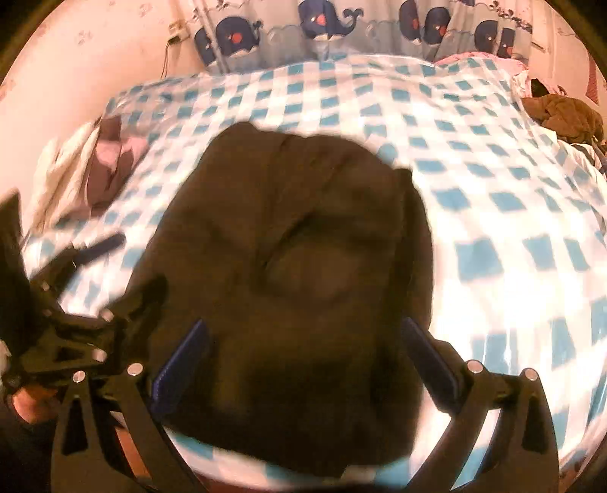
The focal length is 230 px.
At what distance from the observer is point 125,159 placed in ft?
1.823

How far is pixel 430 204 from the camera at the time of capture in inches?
11.05

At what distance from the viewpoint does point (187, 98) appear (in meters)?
0.694

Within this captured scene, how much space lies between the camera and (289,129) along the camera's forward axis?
22.01 inches

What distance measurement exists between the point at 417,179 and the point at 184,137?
2.424 feet

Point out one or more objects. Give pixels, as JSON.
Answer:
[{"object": "jacket", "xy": [285, 228]}]

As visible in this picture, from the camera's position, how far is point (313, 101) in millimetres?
612

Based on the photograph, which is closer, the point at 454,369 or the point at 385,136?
the point at 454,369

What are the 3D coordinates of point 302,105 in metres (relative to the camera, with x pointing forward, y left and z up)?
(0.616, 0.005, 0.455)

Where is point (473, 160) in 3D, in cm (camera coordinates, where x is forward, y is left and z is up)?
(35.9, -34.8, 19.0)

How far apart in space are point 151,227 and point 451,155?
0.629m

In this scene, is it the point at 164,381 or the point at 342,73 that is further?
the point at 342,73

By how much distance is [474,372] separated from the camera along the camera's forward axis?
5.8 cm

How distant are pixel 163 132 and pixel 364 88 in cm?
72.2

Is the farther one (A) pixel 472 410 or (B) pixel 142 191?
(B) pixel 142 191

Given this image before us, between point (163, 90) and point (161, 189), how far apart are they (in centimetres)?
57.2

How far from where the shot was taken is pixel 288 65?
67.7 centimetres

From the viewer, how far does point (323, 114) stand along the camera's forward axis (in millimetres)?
571
